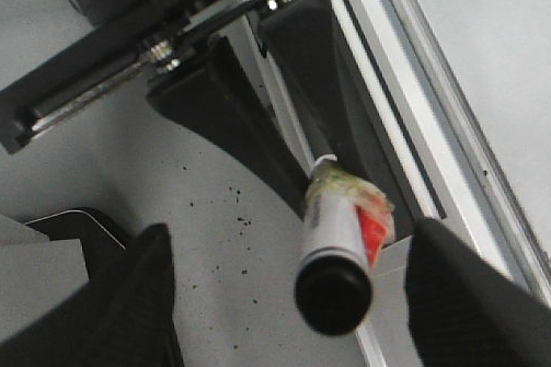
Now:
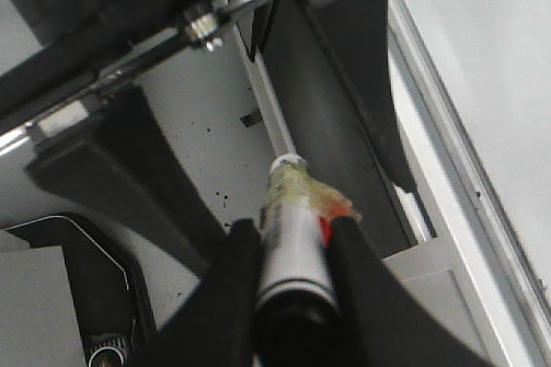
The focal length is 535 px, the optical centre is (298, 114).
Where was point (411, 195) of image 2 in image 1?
[420, 180]
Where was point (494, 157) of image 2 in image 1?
[500, 136]
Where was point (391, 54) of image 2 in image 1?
[400, 42]
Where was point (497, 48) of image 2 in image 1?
[501, 31]
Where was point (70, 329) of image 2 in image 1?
hidden
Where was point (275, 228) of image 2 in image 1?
moved
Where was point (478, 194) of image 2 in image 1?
[485, 173]
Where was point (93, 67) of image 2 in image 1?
[135, 48]
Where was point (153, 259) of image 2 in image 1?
hidden
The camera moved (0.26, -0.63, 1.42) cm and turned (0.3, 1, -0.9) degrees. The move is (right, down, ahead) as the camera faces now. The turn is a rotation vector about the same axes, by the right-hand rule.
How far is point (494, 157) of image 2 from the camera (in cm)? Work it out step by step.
Same point in image 1: (500, 136)
Lens distortion: small
Without the rotation = (500, 136) rotated by (-0.3, -1, 0.9) degrees = (489, 142)
Parallax in y = 142 - 157 = -15 px
Pixels from centre = 142 - 114 = 28 px
Depth = (focal length × move down - pixels from centre × move ahead) / parallax = (535 × (-0.63) - 28 × 1.42) / (-15) = (-337.05 - 39.76) / (-15) = -376.81 / (-15) = 25.1 cm
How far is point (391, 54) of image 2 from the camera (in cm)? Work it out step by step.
Same point in image 1: (400, 42)
Lens distortion: small
Without the rotation = (400, 42) rotated by (-0.3, -1, 0.9) degrees = (391, 47)
Parallax in y = 47 - 54 = -7 px, too small to triangulate
Depth ≈ 34.7 cm
